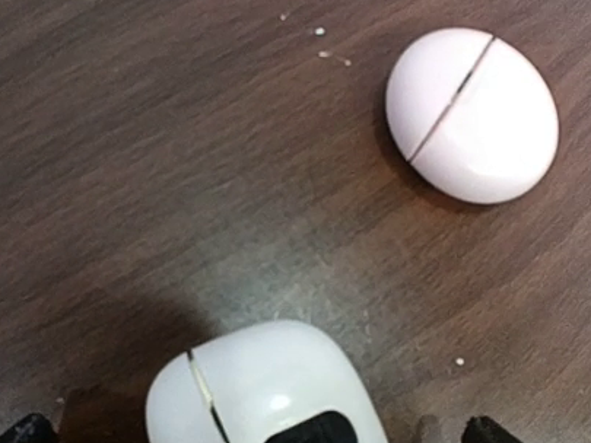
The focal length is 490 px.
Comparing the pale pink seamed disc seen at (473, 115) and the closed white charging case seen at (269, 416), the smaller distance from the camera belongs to the closed white charging case.
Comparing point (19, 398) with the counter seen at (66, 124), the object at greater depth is the counter seen at (66, 124).
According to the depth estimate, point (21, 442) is seventy-seven millimetres from the camera.
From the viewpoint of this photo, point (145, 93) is one hundred twenty-five millimetres away.
